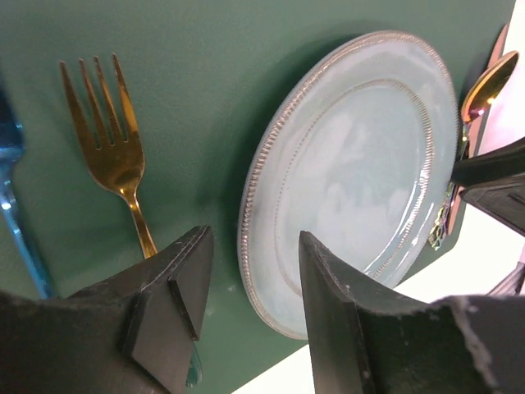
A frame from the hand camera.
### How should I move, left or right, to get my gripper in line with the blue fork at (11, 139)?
Left

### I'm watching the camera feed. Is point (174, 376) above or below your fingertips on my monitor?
Below

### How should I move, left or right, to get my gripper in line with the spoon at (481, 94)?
Right

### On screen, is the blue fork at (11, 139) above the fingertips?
Yes

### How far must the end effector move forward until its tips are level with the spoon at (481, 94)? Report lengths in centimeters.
17.4 centimeters

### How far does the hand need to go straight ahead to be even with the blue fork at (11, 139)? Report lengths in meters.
0.006 meters

